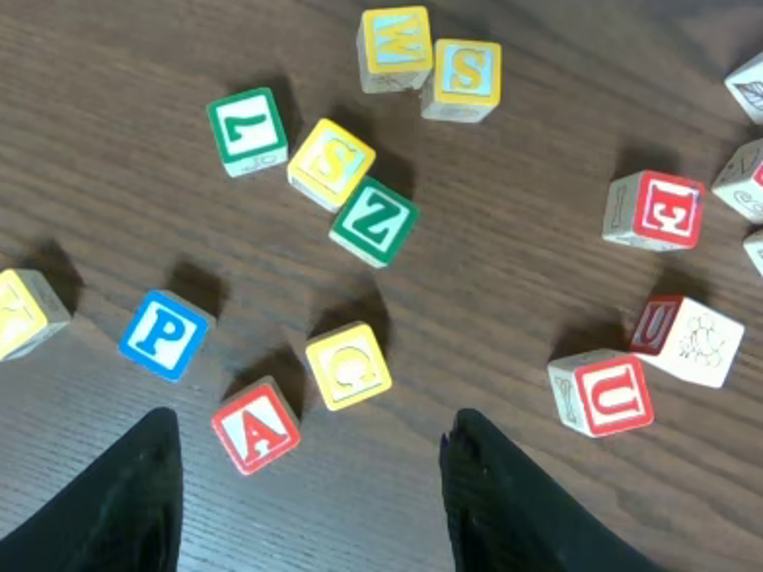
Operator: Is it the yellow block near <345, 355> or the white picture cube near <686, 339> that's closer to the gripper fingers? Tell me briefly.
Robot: Nearer: the yellow block
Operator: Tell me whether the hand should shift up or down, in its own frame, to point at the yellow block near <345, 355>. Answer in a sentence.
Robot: To aim directly at the yellow block near <345, 355>, the end effector must shift, in its own frame, down.
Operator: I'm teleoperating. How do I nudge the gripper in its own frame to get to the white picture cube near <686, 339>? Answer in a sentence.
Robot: You'd move 16.6 cm right, 9.5 cm down and 15.5 cm forward.
